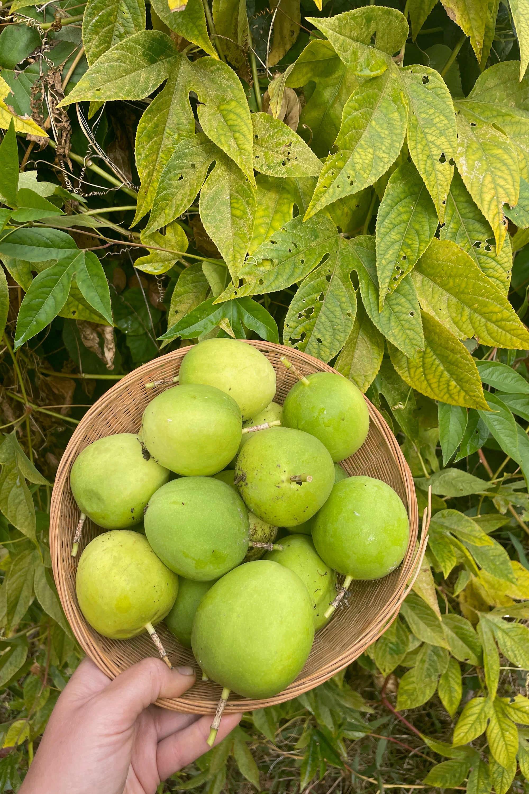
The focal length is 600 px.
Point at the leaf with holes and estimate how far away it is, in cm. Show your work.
Position in the image: (364, 140)
Opposite edges: (307, 217), (397, 70)
Size in pixels = sqrt((397 - 307)**2 + (217 - 70)**2) = 172 px
Actual size ~ 12.3 cm
Depth = focal length * actual size / size in pixels = 600 * 12.3 / 172 = 42.9 cm
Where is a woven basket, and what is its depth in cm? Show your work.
Position in the image: (342, 624)
Opposite edges: (56, 484), (402, 595)
Size in pixels = sqrt((402 - 56)**2 + (595 - 484)**2) = 363 px
Actual size ~ 27.6 cm
Depth = focal length * actual size / size in pixels = 600 * 27.6 / 363 = 45.6 cm
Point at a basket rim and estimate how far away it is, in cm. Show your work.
Position in the image: (300, 683)
Opposite edges: (53, 489), (402, 597)
Size in pixels = sqrt((402 - 53)**2 + (597 - 489)**2) = 365 px
Actual size ~ 26.3 cm
Depth = focal length * actual size / size in pixels = 600 * 26.3 / 365 = 43.2 cm
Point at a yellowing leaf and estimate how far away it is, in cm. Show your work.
Position in the image: (430, 129)
Opposite edges: (422, 66), (442, 218)
Size in pixels = sqrt((442 - 422)**2 + (218 - 66)**2) = 153 px
Actual size ~ 11.1 cm
Depth = focal length * actual size / size in pixels = 600 * 11.1 / 153 = 43.5 cm
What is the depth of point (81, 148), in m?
0.49
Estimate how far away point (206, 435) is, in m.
0.41
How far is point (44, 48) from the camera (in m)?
0.45
